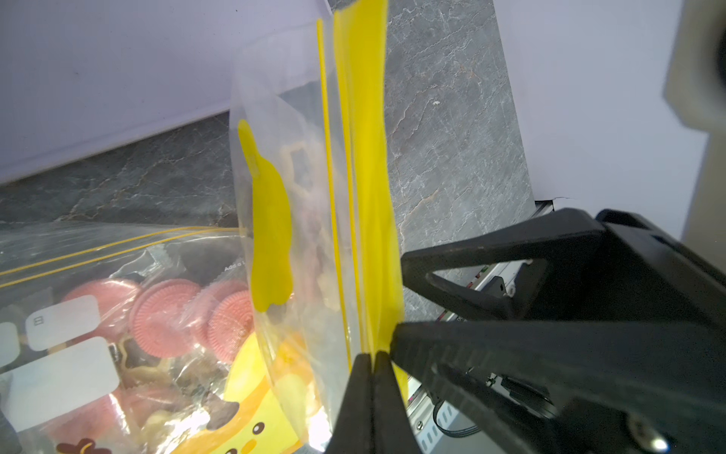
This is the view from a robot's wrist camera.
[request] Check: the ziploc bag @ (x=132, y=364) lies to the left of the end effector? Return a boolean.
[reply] True
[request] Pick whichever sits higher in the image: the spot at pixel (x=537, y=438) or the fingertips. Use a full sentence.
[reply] In the image, the fingertips appear higher than the spot at pixel (x=537, y=438).
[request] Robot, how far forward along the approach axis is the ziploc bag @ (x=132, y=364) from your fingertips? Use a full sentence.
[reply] The remaining forward travel before the fingers are even with the ziploc bag @ (x=132, y=364) is 0.034 meters.
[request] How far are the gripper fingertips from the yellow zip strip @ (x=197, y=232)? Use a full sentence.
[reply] Measured at the fingertips, my distance to the yellow zip strip @ (x=197, y=232) is 0.163 meters.
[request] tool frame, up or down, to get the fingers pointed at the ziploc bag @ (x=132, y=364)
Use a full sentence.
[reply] For pointing at the ziploc bag @ (x=132, y=364), the required vertical shift in the gripper's frame is down.
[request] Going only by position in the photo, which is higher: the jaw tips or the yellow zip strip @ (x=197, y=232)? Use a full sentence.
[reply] The yellow zip strip @ (x=197, y=232) is higher in the photo.
